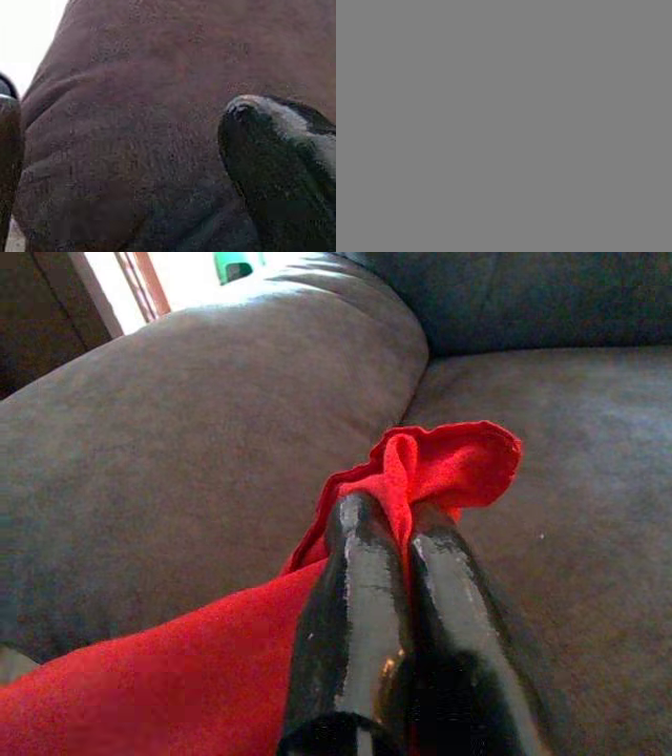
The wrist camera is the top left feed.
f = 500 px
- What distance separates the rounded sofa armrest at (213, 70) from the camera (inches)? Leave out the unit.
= 9.5
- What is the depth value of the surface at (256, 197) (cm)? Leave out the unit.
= 10.0
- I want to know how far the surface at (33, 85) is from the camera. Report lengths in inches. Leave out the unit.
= 10.2
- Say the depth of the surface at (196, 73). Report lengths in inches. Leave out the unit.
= 9.4
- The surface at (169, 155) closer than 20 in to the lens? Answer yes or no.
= Yes
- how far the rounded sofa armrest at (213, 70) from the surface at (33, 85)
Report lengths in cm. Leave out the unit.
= 9.4
